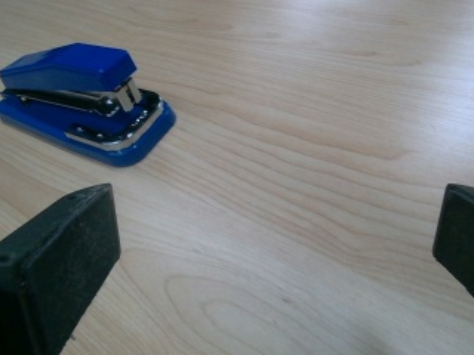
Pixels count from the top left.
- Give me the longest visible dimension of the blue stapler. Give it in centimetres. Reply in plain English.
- 11 centimetres.
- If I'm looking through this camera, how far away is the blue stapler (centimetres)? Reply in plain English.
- The depth is 20 centimetres.
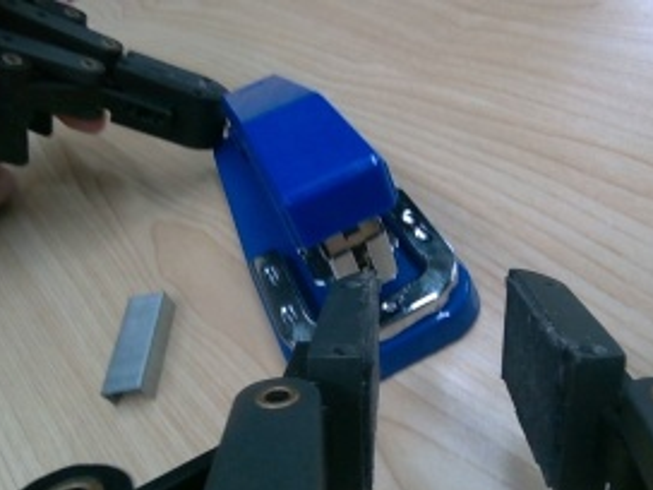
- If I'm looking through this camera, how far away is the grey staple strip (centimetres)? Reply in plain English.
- The depth is 16 centimetres.
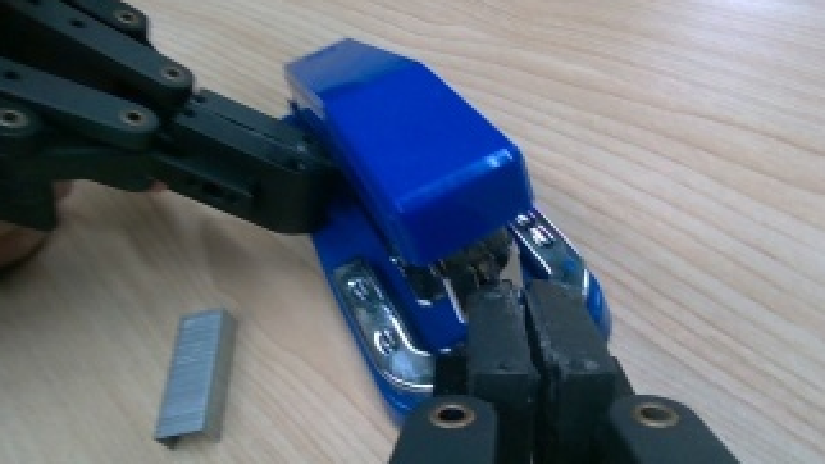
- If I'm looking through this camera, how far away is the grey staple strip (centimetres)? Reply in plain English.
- The depth is 14 centimetres.
